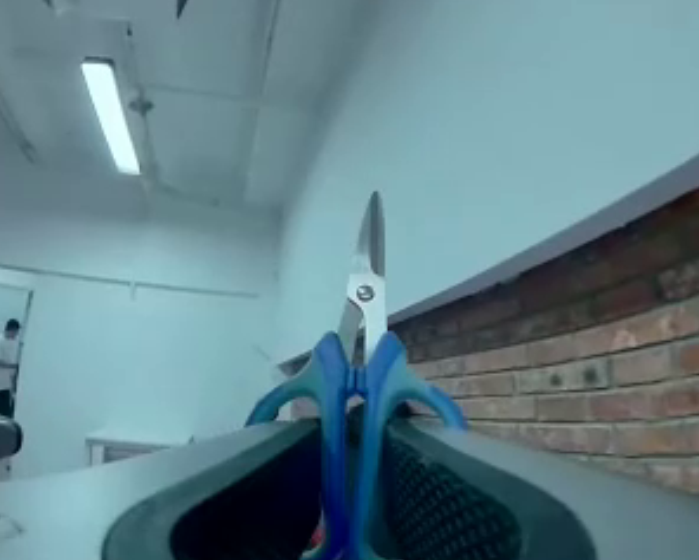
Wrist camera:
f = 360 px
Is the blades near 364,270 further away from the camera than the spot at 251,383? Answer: No
